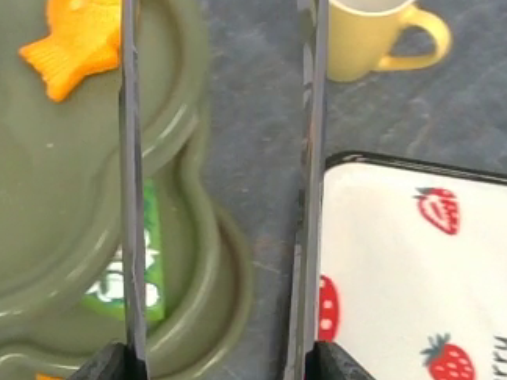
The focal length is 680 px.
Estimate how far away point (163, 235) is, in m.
0.363
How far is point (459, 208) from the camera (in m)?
0.521
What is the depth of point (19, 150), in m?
0.263
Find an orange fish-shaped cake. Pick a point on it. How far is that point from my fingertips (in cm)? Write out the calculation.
Where the fingertips would meet: at (220, 357), depth ≈ 14.9 cm
Orange fish-shaped cake: at (79, 52), depth ≈ 26.7 cm
Forward = object depth - fingertip depth = 26.7 - 14.9 = 11.8 cm
Right of the fingertips ≈ -5.8 cm
Down from the fingertips ≈ -10.6 cm
Distance = sqrt(forward^2 + right^2 + down^2) = sqrt(11.8^2 + (-5.8)^2 + (-10.6)^2) = 16.9 cm
